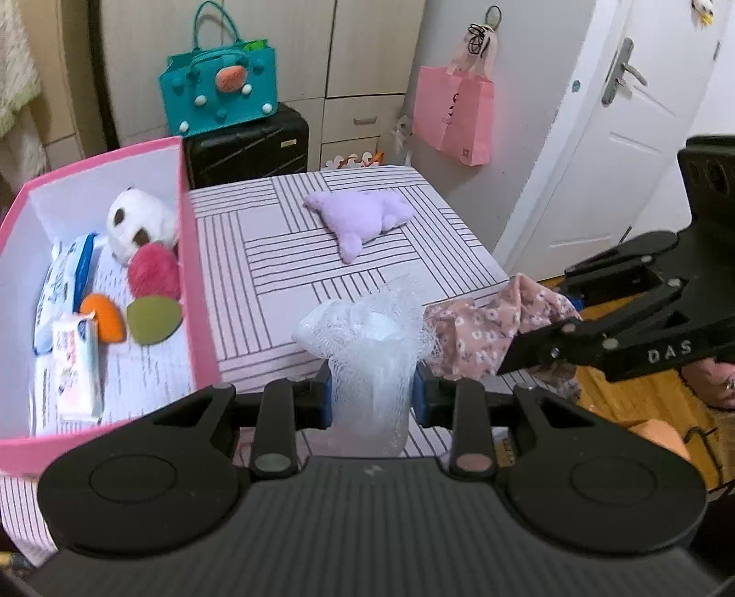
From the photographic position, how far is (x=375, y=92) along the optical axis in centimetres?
110.8

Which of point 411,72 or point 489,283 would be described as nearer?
point 489,283

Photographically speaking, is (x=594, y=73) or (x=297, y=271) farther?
(x=594, y=73)

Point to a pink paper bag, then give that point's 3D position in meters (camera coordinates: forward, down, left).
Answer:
(453, 115), at (0.914, -0.501, -0.247)

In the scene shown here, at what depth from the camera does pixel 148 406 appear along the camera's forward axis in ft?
0.699

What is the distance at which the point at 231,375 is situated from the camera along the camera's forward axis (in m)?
0.252

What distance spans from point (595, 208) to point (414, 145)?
2.372 ft

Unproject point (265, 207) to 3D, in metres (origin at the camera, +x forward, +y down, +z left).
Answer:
(0.391, -0.092, 0.125)

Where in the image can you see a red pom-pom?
[154, 271]

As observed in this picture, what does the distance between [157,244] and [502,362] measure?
0.279m

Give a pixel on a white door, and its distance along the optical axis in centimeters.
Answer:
(611, 129), 76.1 centimeters

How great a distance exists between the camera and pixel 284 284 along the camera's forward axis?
320mm

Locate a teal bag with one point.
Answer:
(221, 87)

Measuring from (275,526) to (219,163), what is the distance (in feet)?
2.959

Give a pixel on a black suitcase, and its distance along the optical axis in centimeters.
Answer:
[248, 147], 80.1 centimeters

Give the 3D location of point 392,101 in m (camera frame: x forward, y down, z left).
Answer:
(1.179, -0.696, -0.087)

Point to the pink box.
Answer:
(193, 285)

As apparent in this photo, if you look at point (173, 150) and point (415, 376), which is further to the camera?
point (173, 150)

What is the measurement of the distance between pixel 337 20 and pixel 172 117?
583mm

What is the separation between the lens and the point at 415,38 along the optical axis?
3.270 feet

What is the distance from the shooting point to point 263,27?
743 mm

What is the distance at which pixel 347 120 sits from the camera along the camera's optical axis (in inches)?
45.31

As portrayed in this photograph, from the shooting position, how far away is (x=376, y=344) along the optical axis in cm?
13.9
